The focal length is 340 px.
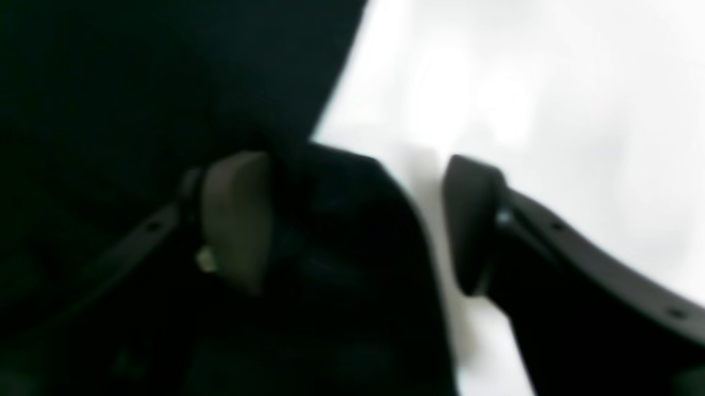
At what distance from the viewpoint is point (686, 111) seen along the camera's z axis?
5.47 inches

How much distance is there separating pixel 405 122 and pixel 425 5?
50 mm

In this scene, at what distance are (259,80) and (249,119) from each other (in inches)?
0.53

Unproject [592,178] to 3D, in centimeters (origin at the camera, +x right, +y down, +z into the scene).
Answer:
(10.3, -0.8, 14.2)

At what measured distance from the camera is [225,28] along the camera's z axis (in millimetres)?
112

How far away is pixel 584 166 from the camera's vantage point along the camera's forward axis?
142 millimetres

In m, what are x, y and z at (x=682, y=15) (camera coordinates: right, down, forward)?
(0.140, -0.078, 0.138)

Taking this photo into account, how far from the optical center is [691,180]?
0.459ft

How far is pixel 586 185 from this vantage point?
0.467ft

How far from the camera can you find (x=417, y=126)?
0.142 metres

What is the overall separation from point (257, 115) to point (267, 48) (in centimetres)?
2.3

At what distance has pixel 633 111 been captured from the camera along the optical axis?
0.460 ft

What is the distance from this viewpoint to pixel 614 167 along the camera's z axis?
0.142 meters

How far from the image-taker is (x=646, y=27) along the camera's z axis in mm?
139

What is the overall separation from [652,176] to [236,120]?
170mm

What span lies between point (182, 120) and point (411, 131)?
0.087 m

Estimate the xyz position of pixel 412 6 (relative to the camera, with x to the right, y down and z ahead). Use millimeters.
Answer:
(25, -80, 140)

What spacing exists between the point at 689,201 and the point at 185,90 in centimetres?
20.5
